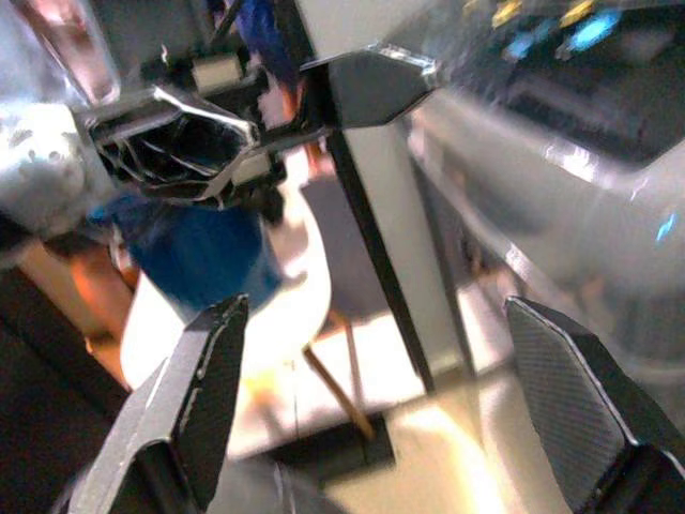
I'd like to know the distance between the spot at pixel (522, 308) and the spot at pixel (576, 371). I need it in mm. Tell me briefly. -> Around 26mm.
depth from camera for the spot at pixel (576, 371)
I need it in mm. Tell me briefly. -> About 81mm.
depth check: the spot at pixel (387, 281) vs the spot at pixel (163, 35), which is farther
Answer in a sentence. -> My answer is the spot at pixel (387, 281).
Estimate how far from the lens the spot at pixel (522, 308) is. I need it in mm. Answer in a sentence. -> I'd estimate 106mm.
Need to know the nearer one: the spot at pixel (352, 55) or the spot at pixel (404, 217). Answer in a sentence. -> The spot at pixel (352, 55) is closer to the camera.
What's the z-distance of the spot at pixel (364, 382) from the camera? I need it in mm. Answer in a sentence. -> The depth is 1093mm.
